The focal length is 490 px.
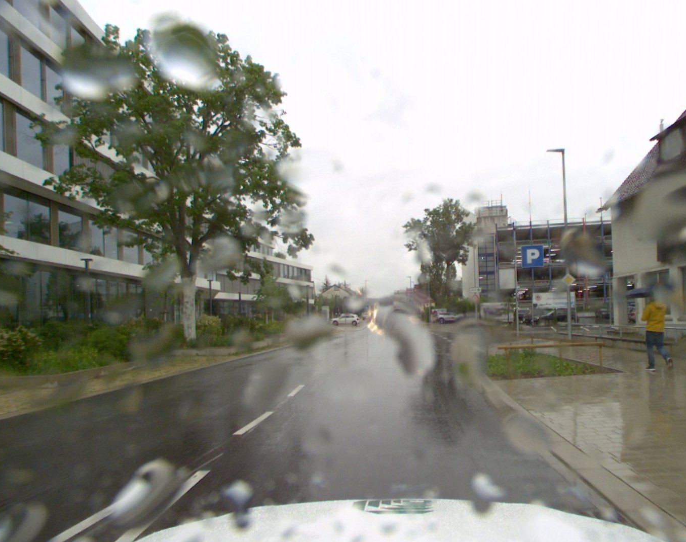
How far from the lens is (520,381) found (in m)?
10.2

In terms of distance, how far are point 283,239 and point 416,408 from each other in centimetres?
1865

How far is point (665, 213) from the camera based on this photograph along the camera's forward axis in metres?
20.0

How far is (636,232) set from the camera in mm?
21735

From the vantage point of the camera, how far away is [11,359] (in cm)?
1446

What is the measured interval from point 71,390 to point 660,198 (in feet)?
72.2

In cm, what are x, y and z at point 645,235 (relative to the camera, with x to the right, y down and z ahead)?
(1365, -156, 2122)

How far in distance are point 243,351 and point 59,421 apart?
365 inches

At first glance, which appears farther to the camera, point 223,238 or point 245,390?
point 223,238

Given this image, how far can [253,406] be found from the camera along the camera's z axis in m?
8.34

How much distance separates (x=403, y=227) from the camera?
248 feet

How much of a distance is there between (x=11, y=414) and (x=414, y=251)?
7130 centimetres

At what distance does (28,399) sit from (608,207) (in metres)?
23.8

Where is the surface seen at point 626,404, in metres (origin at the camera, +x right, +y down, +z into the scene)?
(4.33, 2.01, 6.98)

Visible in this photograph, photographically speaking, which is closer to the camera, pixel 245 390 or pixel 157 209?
pixel 245 390

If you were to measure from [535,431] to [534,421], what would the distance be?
62 centimetres

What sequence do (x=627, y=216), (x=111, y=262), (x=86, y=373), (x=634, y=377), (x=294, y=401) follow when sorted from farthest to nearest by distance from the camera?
(x=111, y=262), (x=627, y=216), (x=86, y=373), (x=634, y=377), (x=294, y=401)

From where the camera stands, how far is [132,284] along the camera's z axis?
153 feet

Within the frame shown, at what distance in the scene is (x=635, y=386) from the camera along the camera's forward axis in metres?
8.50

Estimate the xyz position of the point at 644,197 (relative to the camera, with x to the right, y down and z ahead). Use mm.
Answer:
(13433, -3185, 21063)

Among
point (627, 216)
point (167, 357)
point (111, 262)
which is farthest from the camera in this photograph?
point (111, 262)

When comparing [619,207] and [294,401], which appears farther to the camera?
[619,207]

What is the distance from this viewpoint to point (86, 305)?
27.1 m
